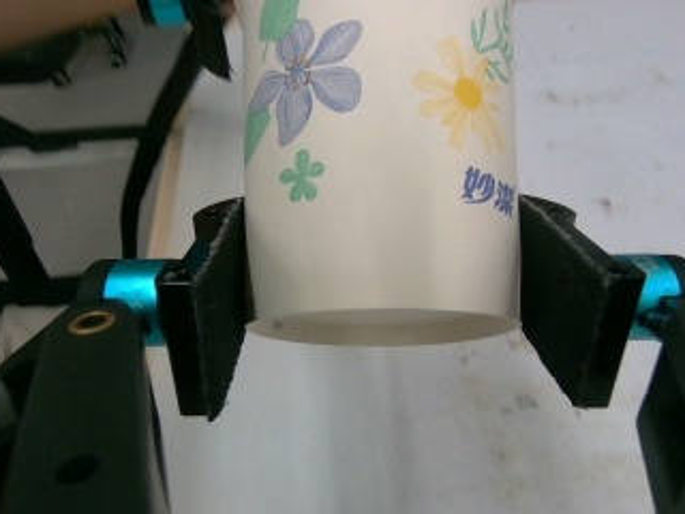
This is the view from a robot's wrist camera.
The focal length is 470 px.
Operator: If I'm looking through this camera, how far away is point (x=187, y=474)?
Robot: 18.5 centimeters
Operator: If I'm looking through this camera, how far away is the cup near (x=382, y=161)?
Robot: 6.9 centimeters
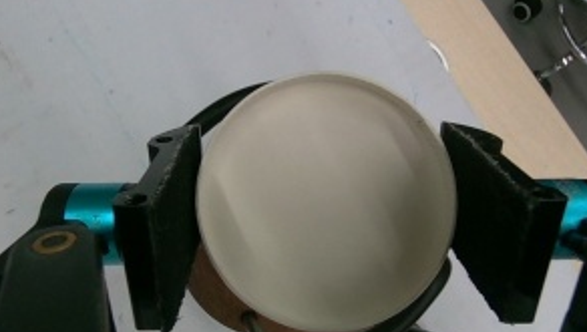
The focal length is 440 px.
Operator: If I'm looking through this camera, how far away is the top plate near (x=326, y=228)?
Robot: 9.4 centimeters
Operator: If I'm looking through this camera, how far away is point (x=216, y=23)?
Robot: 28.2 centimeters
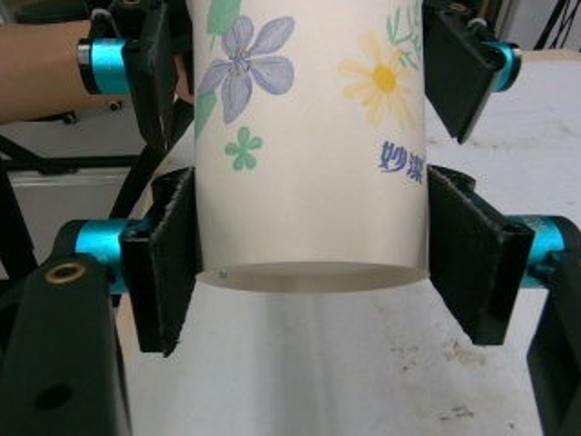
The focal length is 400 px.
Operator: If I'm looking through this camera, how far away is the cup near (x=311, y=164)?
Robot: 7.0 centimeters
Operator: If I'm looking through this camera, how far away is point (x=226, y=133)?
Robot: 7.5 centimeters
